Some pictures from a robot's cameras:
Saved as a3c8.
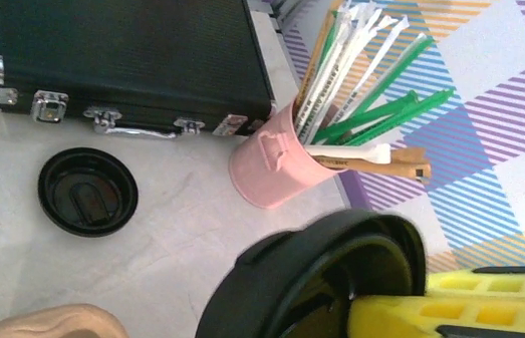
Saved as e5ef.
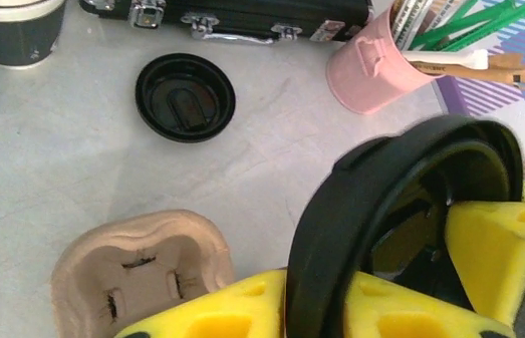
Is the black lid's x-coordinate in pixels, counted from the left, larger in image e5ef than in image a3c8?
Yes.

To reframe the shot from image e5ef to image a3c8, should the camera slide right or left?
Right.

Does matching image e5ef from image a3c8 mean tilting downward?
Yes.

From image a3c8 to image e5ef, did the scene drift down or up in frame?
Up.

